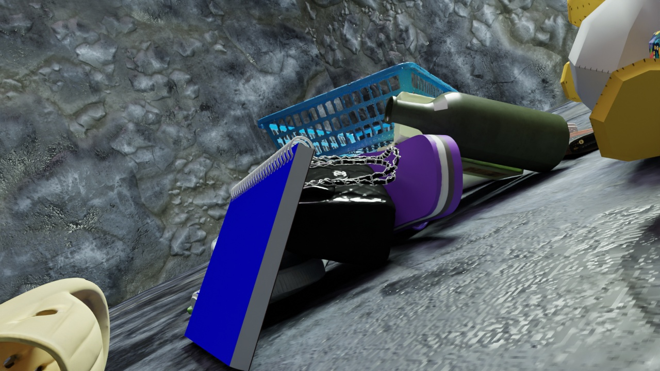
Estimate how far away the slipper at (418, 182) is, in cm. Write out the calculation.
Edges: (416, 135), (416, 227)
Real span across the line of sight ~ 11.0 cm
Span in the image = 227 - 135 = 92 px
Focal length ~ 470 px
Distance = focal length * real span / span in the image = 470 * 11.0 / 92 = 56.2 cm
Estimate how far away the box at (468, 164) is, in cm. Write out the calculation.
Edges: (390, 97), (522, 172)
Real span across the line of sight ~ 19.9 cm
Span in the image = sqrt((522 - 390)**2 + (172 - 97)**2) = 152 px
Distance = focal length * real span / span in the image = 470 * 19.9 / 152 = 61.5 cm
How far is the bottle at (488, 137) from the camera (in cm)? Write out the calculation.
Edges: (385, 108), (567, 147)
Real span across the line of sight ~ 21.4 cm
Span in the image = sqrt((567 - 385)**2 + (147 - 108)**2) = 186 px
Distance = focal length * real span / span in the image = 470 * 21.4 / 186 = 54.1 cm
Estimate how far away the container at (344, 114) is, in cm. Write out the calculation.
Edges: (277, 147), (443, 81)
Real span across the line of sight ~ 30.7 cm
Span in the image = sqrt((443 - 277)**2 + (147 - 81)**2) = 179 px
Distance = focal length * real span / span in the image = 470 * 30.7 / 179 = 80.6 cm
